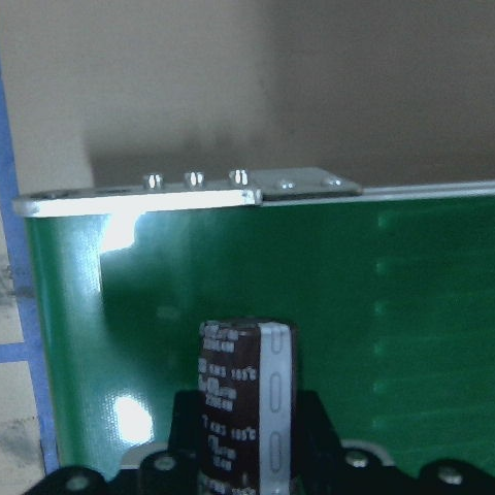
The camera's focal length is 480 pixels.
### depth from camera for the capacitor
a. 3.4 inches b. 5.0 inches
b. 5.0 inches

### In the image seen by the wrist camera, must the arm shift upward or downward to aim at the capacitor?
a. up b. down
a. up

